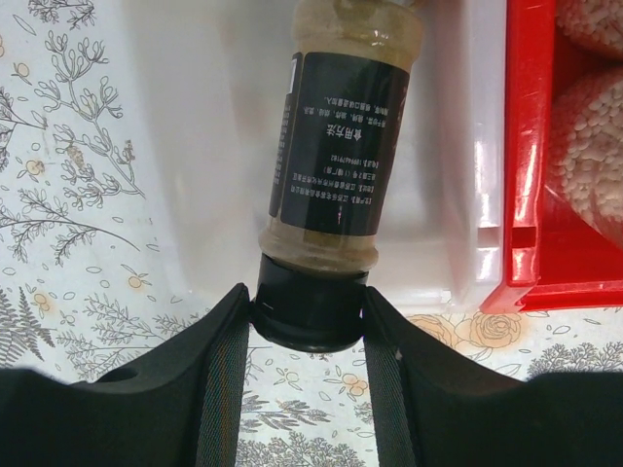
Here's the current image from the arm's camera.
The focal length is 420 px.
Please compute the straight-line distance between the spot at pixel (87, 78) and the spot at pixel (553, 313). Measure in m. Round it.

0.28 m

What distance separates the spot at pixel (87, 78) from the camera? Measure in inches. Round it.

9 in

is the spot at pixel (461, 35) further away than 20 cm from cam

nope

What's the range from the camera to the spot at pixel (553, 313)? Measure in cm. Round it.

22 cm

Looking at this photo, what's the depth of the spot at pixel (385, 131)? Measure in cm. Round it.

11 cm

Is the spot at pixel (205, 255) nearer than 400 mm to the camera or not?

yep

